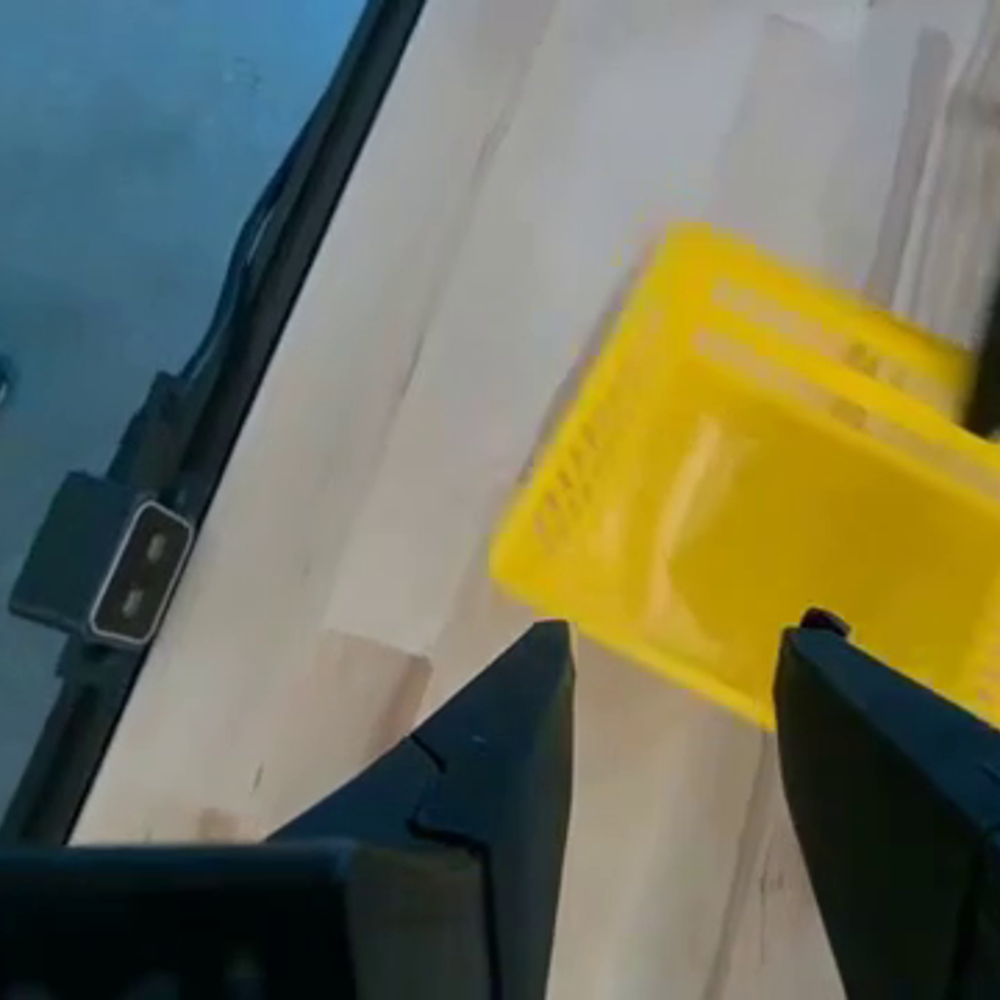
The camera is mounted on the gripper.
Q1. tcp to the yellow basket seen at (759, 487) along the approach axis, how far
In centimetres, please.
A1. Along the gripper's pointing direction, the yellow basket lies ahead of the fingertips by 23.1 centimeters.

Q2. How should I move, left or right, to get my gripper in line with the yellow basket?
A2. The side of the gripper that the yellow basket is on is the right.

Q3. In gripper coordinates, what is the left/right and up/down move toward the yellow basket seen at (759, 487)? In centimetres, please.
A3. The in-plane displacement from the gripper axis to the yellow basket seen at (759, 487) amounts to 5.3 centimeters right and 6.0 centimeters down.

